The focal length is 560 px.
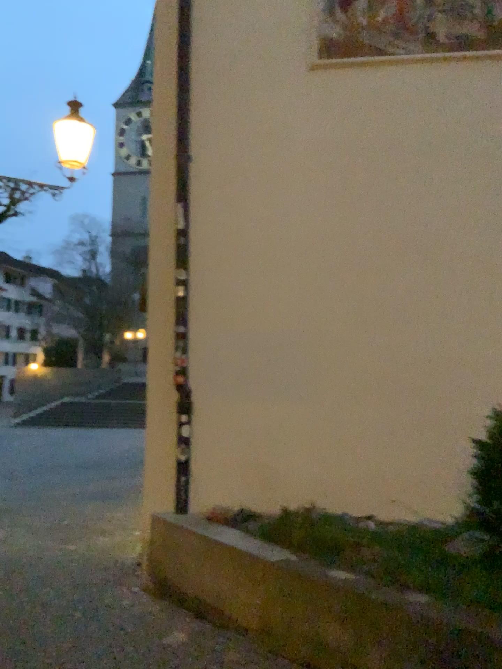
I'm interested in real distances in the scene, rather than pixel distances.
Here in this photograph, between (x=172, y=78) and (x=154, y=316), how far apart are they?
1.94 m

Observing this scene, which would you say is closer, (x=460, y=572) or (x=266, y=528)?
(x=460, y=572)

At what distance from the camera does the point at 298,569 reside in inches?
126

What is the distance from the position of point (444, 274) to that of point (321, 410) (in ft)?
4.70

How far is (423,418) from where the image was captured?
432 cm

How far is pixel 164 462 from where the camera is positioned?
448 cm

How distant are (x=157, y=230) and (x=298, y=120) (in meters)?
1.47

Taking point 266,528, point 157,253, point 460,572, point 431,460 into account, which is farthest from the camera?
point 157,253

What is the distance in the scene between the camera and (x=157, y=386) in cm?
440

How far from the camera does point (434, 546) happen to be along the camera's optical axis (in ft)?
10.5

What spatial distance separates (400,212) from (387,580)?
275 centimetres

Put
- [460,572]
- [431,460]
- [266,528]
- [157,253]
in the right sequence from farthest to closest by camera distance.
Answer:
[157,253], [431,460], [266,528], [460,572]

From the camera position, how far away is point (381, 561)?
3125mm

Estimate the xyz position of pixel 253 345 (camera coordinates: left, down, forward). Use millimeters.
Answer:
(-30, 143, 4527)

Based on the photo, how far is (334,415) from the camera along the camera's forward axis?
441 centimetres

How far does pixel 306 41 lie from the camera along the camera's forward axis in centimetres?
464

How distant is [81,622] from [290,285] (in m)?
2.87

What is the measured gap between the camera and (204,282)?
4.61 m

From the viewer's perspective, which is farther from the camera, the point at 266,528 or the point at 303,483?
the point at 303,483

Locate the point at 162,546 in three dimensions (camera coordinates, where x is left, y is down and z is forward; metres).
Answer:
(0.67, 1.68, 4.30)

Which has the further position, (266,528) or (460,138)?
(460,138)

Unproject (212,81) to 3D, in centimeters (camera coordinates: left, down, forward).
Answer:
(32, -207, 472)

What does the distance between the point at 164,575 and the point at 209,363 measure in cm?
165
